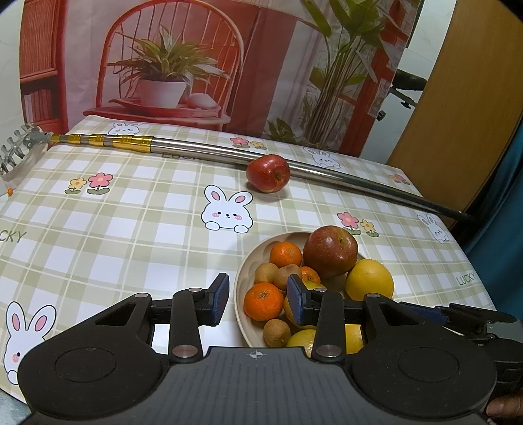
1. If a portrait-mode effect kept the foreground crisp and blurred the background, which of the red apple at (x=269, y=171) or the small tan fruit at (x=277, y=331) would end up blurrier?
the red apple
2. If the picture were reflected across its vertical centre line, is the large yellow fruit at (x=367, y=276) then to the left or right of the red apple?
left
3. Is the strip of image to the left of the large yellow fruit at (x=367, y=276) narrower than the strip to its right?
no
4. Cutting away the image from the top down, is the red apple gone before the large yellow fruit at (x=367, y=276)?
yes
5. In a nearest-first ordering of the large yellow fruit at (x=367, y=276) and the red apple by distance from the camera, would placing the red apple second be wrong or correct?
correct
